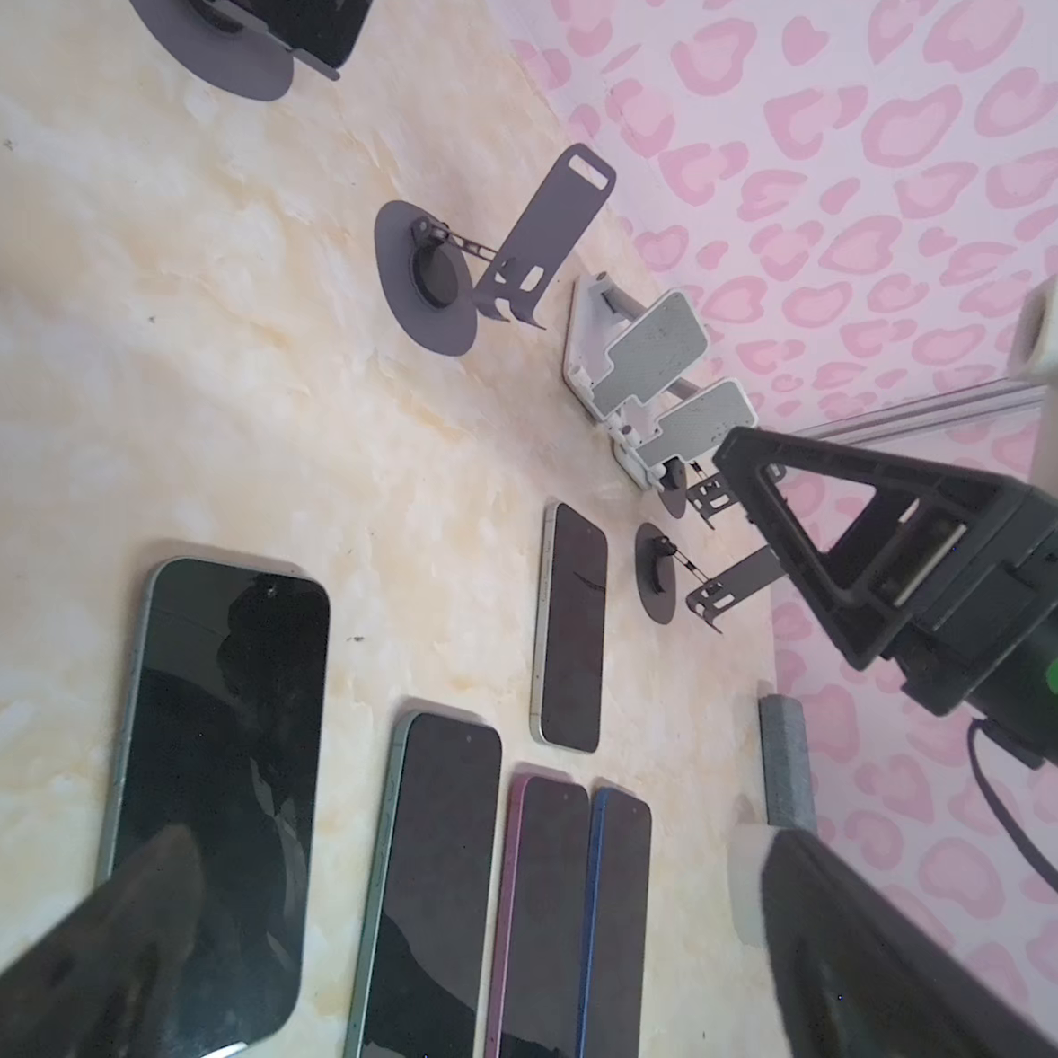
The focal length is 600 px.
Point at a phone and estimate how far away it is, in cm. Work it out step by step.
Location: (223, 711)
Endpoints: (109, 802), (312, 819)
Apparent size = √((312 - 109)² + (819 - 802)²) = 204 px
Physical size ≈ 7.1 cm
Depth = focal length × physical size / apparent size = 600 × 7.1 / 204 = 20.9 cm
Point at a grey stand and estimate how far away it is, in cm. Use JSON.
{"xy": [234, 57], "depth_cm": 26.7}
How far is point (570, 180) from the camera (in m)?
0.284
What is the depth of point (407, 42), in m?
0.376
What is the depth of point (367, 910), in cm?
24.7
